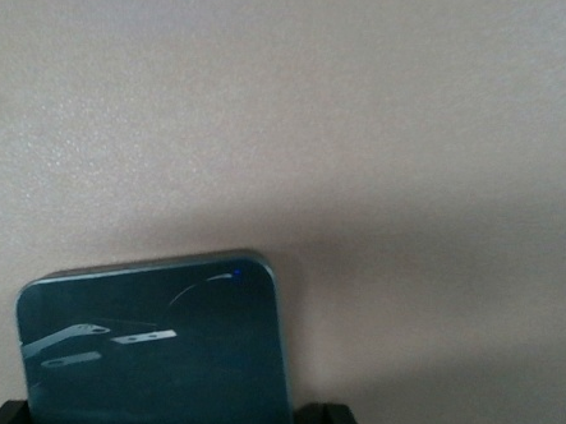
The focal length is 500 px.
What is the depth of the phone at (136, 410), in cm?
14.0
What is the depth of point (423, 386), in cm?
14.7
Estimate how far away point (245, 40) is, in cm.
14.4
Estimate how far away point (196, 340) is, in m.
0.137
